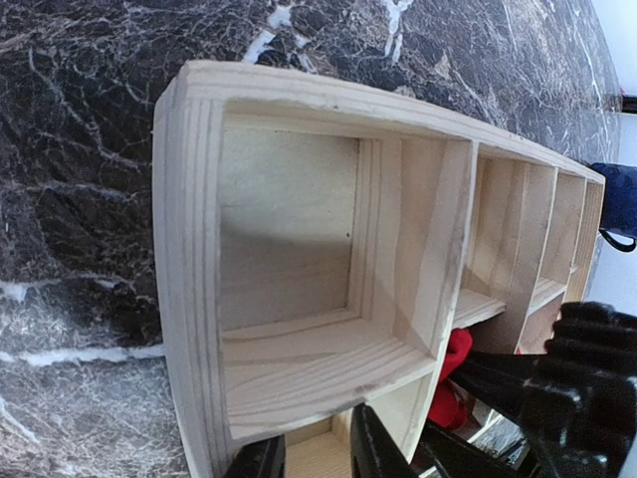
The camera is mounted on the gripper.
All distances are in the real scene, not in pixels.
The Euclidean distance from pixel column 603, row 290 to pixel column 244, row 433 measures 29.9 in.
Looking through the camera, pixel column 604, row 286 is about 20.2 in away.
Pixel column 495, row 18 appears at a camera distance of 6.6 in.
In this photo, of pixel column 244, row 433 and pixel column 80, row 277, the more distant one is pixel column 80, row 277.
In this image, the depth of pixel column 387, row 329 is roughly 4.8 in.
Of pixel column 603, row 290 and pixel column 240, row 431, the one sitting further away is pixel column 603, row 290.
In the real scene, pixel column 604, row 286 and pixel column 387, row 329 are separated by 27.4 in, point to point.
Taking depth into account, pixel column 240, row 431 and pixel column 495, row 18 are 9.9 in apart.
